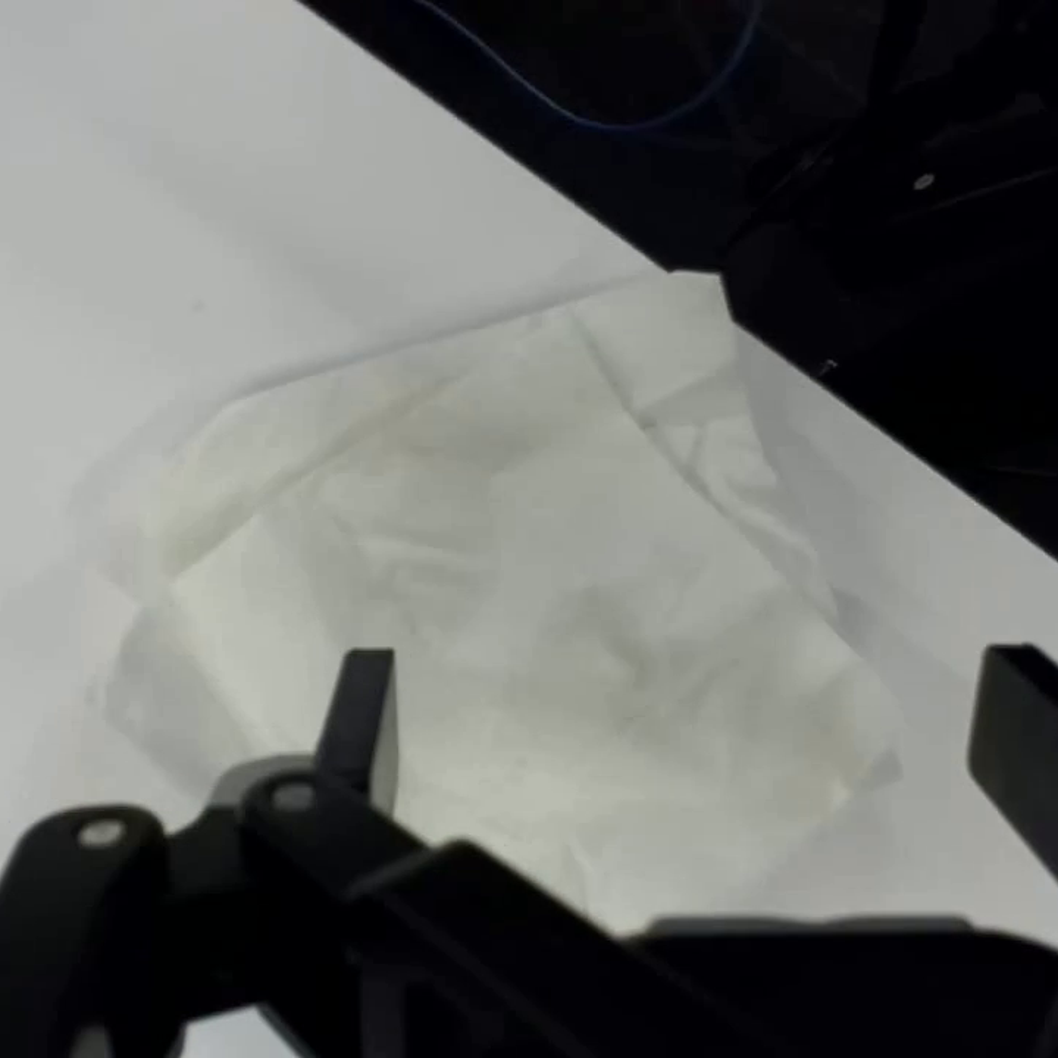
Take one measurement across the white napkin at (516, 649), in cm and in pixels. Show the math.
True size ≈ 13.5 cm
Edges: (153, 753), (812, 566)
Apparent size = √((812 - 153)² + (753 - 566)²) = 685 px
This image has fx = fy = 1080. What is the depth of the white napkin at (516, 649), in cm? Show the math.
Depth = focal length × true size / apparent size = 1080 × 13.5 / 685 = 21.3 cm
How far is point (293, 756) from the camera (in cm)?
20.3
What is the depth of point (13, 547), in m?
0.203
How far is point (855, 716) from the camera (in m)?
0.220
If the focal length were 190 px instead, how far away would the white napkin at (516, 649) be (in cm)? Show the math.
Depth = focal length × true size / apparent size = 190 × 13.5 / 685 = 3.7 cm
